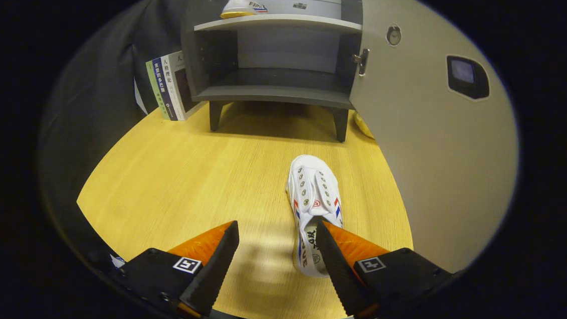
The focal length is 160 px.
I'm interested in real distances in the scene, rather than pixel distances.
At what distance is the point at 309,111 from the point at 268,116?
128 millimetres

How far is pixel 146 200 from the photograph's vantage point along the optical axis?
0.243 meters

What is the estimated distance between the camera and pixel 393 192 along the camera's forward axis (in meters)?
0.277

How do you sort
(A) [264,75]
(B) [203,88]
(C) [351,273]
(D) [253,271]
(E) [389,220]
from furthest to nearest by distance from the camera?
(A) [264,75] > (B) [203,88] > (E) [389,220] > (D) [253,271] > (C) [351,273]

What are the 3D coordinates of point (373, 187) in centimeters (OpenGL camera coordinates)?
(17.9, -6.3, -28.9)

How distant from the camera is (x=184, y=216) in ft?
0.765

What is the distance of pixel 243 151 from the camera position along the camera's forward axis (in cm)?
34.9

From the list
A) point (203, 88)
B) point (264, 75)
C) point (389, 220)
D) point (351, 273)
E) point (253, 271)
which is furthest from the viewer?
point (264, 75)

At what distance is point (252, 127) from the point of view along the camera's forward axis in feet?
1.349

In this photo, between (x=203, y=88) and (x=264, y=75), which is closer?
(x=203, y=88)

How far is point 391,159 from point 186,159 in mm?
382

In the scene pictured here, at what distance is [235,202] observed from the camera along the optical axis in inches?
10.33

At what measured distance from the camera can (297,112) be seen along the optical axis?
0.468m

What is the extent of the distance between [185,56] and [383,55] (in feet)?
1.146

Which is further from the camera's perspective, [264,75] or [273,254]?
[264,75]

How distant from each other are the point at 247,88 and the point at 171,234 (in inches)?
14.54

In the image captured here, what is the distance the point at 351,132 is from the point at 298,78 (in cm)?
21.6

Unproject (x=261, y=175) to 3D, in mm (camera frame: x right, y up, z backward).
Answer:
(-40, -35, -304)

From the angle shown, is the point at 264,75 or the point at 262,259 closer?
the point at 262,259

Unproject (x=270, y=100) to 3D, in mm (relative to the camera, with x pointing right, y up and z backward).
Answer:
(-24, 134, -304)

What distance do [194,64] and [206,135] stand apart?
0.691 ft

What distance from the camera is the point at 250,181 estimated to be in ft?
0.965

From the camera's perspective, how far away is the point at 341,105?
285 millimetres
